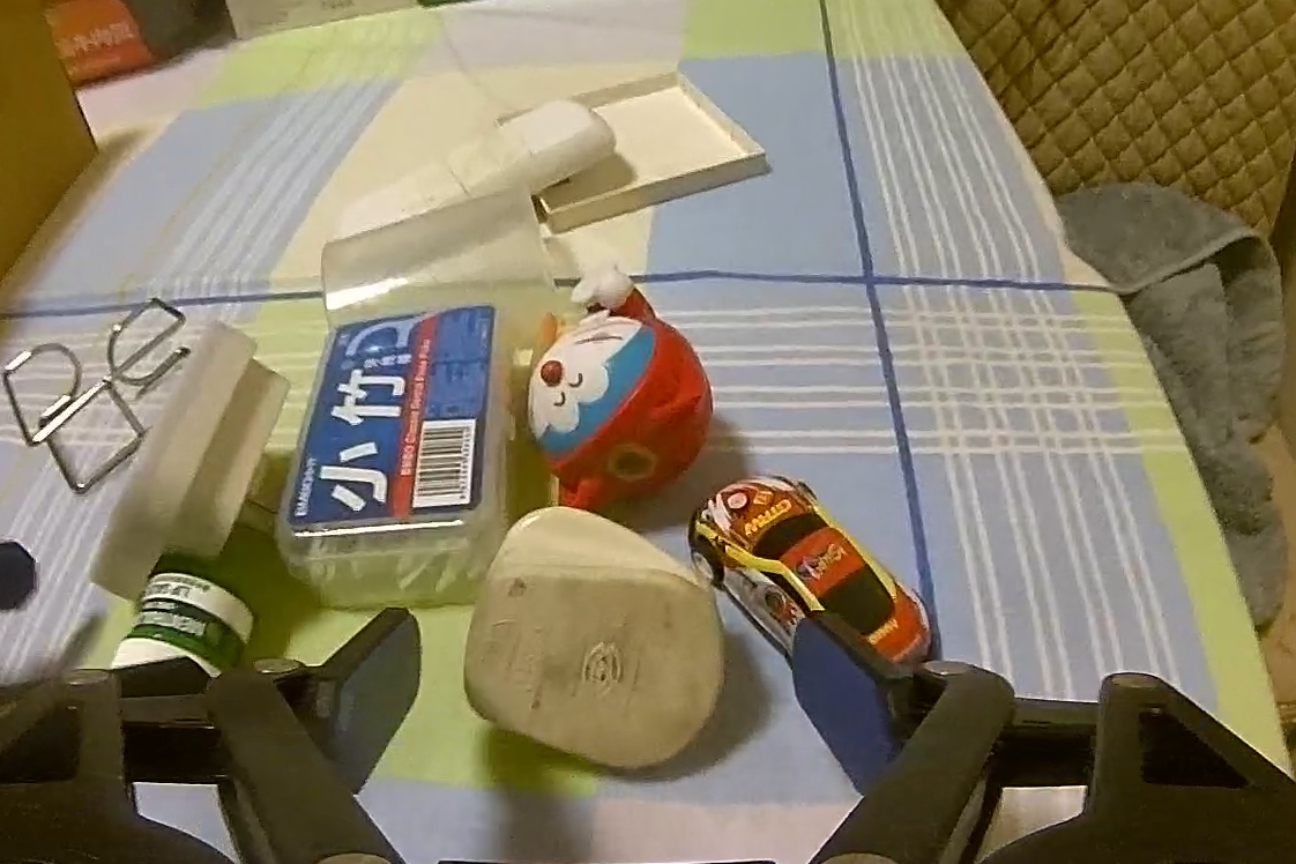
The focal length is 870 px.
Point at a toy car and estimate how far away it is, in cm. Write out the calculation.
Pixel: (765, 540)
Endpoints: (764, 632), (855, 540)
Size in the image = √((855 - 764)² + (632 - 540)²) = 129 px
Real size ≈ 2.9 cm
Depth = focal length · real size / size in the image = 870 · 2.9 / 129 = 19.6 cm
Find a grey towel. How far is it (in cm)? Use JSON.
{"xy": [1194, 280], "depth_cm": 55.8}
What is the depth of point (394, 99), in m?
0.408
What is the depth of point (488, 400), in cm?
21.8
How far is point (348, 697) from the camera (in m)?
0.101
